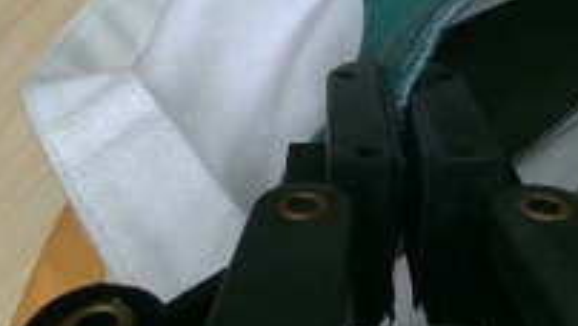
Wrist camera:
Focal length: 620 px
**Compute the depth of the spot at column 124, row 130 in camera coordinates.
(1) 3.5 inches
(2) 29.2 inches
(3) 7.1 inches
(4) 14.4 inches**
3

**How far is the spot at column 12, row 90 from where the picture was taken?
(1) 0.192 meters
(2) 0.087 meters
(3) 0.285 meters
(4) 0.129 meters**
3

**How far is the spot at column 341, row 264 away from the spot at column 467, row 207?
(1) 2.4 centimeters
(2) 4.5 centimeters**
1

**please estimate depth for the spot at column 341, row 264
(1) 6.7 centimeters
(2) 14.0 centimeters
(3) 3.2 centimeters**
1

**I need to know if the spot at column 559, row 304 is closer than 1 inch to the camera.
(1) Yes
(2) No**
2

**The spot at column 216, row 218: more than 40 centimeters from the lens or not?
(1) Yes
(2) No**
2

